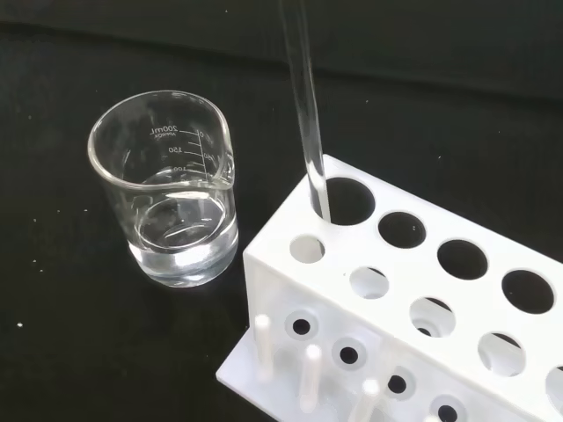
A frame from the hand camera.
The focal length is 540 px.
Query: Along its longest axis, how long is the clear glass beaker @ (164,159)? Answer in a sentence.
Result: That's around 11.3 cm.
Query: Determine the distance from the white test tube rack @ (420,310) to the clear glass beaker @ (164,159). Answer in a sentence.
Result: It's about 17.0 cm.
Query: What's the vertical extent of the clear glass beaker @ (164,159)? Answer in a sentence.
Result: I'd say 9.8 cm.
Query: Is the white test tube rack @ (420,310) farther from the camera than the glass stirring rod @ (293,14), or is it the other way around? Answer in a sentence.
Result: The white test tube rack is more distant.
